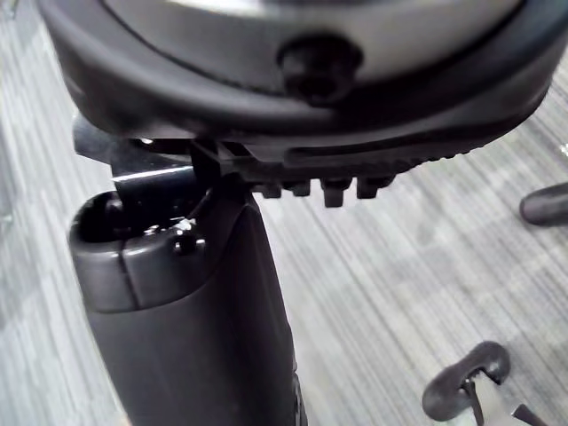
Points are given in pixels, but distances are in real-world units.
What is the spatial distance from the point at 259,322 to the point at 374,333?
553 mm

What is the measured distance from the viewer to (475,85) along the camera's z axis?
5.0 cm

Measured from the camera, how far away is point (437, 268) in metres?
0.54

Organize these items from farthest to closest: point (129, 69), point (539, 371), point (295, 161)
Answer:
point (539, 371) → point (295, 161) → point (129, 69)

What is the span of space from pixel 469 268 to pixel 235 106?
0.61 m

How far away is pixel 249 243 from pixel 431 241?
0.57 metres

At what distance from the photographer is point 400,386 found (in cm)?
52.2

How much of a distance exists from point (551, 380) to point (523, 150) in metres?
0.42

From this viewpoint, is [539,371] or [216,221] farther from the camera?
[539,371]

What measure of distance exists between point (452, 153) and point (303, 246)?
559mm

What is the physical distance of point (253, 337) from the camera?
71 millimetres

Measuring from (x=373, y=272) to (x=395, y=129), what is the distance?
0.56 m

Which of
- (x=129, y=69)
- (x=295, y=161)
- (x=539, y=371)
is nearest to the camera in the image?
(x=129, y=69)

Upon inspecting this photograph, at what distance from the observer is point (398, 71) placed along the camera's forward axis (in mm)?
48

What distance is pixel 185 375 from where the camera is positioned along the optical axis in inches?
2.37

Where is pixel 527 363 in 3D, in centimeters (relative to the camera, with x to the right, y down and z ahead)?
(42.4, 26.1, 46.9)

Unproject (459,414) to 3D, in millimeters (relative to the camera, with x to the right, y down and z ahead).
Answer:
(301, 350, 470)

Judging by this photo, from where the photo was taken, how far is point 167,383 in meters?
0.06

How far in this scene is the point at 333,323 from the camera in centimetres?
57.6

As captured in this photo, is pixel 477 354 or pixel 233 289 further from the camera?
pixel 477 354

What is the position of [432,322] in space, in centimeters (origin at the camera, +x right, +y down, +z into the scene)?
(28.0, 20.6, 52.5)

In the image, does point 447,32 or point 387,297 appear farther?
point 387,297

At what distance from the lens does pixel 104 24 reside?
0.04 m
